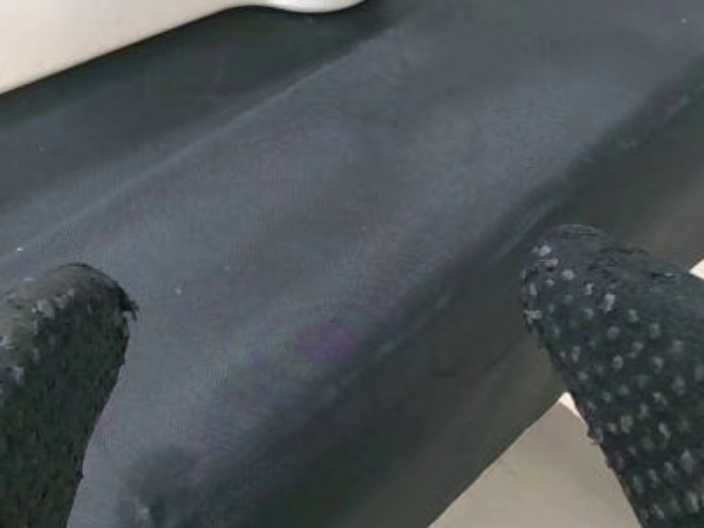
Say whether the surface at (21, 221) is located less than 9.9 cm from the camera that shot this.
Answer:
Nope
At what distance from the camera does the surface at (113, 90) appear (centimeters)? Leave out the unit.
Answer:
21.4
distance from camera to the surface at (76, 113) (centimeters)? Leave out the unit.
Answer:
20.7
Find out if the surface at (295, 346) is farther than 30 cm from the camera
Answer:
Nope
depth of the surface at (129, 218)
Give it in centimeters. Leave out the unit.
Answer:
18.5
